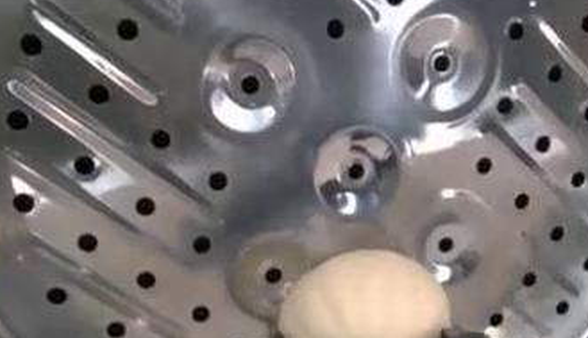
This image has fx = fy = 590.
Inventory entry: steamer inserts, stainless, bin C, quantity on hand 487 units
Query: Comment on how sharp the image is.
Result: Somewhat soft and slightly blurry.
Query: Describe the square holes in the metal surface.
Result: The holes are round, not square.
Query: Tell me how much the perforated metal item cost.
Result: Can't tell from the photo.
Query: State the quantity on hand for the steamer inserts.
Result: 487 units
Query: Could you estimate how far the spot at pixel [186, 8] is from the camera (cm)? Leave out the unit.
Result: 20.3
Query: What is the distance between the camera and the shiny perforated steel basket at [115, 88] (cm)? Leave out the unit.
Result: 20.6
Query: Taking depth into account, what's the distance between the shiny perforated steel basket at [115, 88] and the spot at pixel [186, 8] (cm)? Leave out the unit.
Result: 3.6
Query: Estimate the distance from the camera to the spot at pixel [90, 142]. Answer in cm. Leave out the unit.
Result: 20.9
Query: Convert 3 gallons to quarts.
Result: 12 quarts
